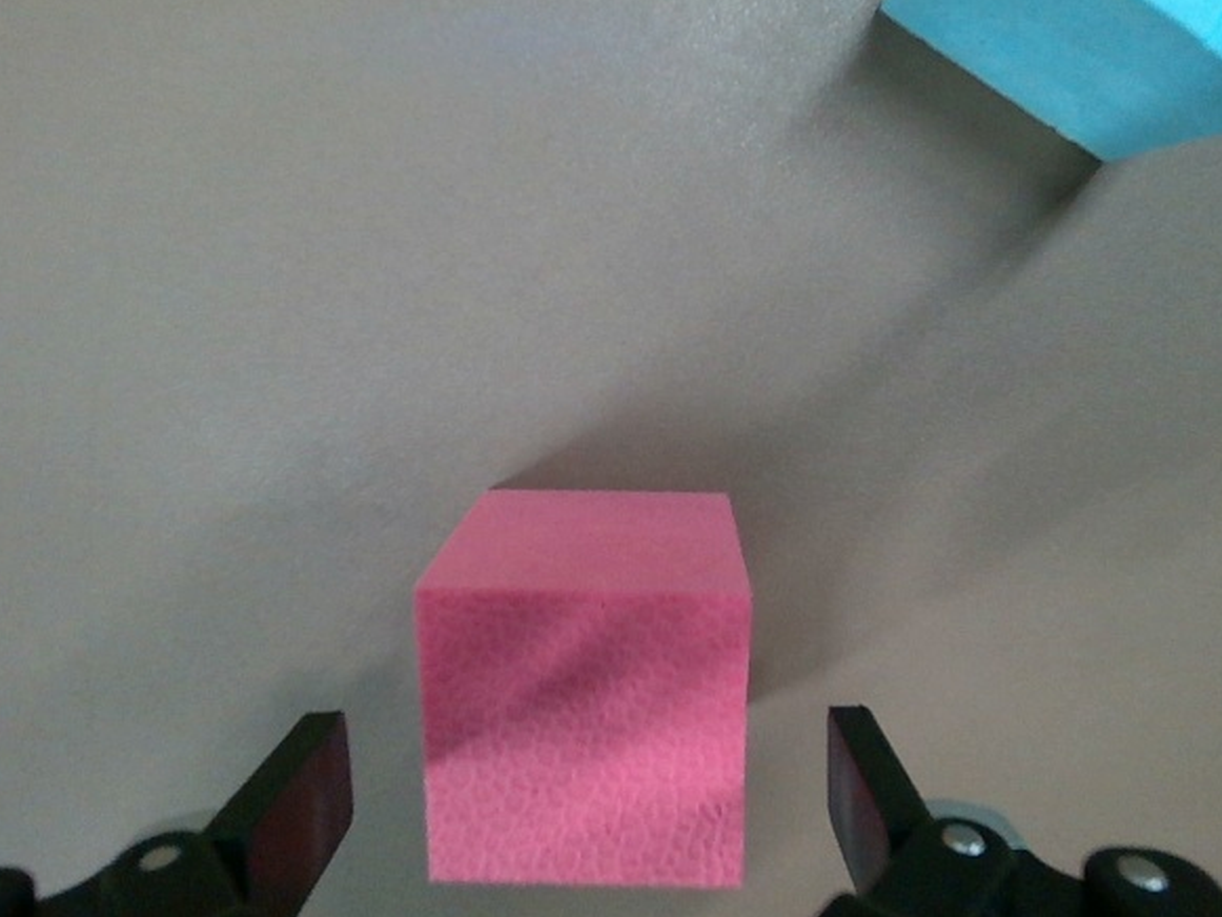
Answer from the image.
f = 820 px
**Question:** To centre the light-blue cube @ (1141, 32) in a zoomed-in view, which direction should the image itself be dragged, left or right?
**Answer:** left

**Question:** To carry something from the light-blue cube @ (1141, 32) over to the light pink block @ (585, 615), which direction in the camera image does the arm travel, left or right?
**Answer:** left

